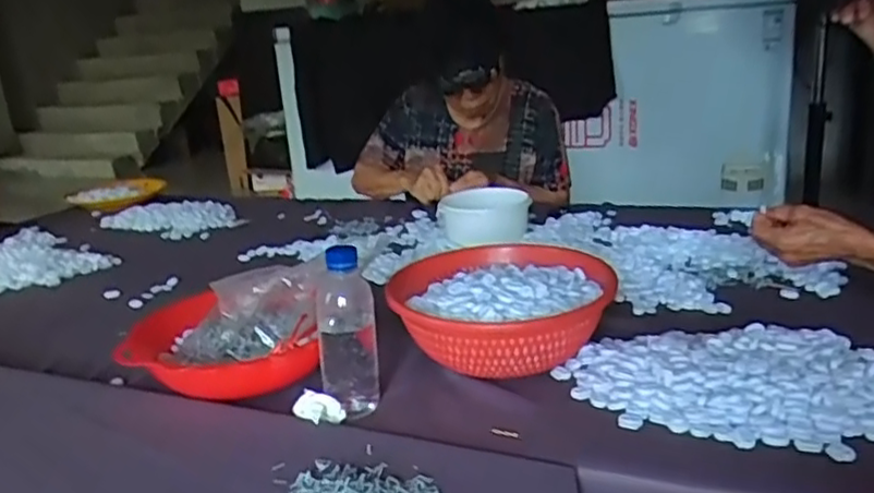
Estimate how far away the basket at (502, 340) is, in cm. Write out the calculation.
Endpoints: (384, 293), (616, 293)
True size ~ 27.3 cm
Size in the image = 616 - 384 = 232 px
Focal length ~ 720 px
Depth = focal length * true size / size in the image = 720 * 27.3 / 232 = 84.7 cm
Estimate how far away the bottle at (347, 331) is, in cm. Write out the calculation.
Endpoints: (340, 245), (353, 418)
True size ~ 18.0 cm
Size in the image = sqrt((353 - 340)**2 + (418 - 245)**2) = 173 px
Depth = focal length * true size / size in the image = 720 * 18.0 / 173 = 74.9 cm
